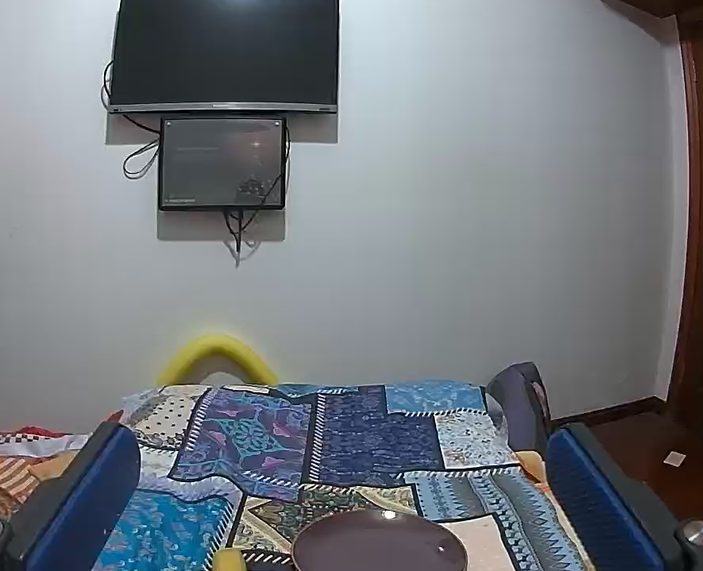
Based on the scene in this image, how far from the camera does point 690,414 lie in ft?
6.12

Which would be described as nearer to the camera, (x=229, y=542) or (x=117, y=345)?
(x=229, y=542)

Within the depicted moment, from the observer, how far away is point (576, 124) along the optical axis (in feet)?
5.81

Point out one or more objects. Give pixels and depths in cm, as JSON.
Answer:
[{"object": "yellow foam arch", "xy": [216, 359], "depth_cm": 153.4}, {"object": "cloth", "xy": [367, 434], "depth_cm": 79.6}, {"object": "wall TV", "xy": [228, 49], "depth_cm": 135.9}, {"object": "empty purple plate", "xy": [380, 557], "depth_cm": 49.3}]

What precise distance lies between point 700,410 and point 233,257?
2142 mm

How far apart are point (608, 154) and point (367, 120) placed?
107.5 cm

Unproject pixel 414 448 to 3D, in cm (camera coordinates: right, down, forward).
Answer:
(10.2, 26.4, 76.0)

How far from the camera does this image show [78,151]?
1.35 meters

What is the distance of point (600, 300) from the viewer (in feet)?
6.31

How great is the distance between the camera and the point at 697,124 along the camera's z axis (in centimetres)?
178.1

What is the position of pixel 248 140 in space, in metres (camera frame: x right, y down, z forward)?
(-0.311, -0.440, 1.412)

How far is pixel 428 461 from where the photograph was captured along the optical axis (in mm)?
732

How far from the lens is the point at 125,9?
49.30 inches

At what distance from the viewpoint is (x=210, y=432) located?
2.333ft

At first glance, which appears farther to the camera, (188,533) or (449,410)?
(449,410)

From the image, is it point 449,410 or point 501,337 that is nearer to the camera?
point 449,410

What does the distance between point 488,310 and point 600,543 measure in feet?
5.76

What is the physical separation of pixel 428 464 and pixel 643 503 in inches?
27.25
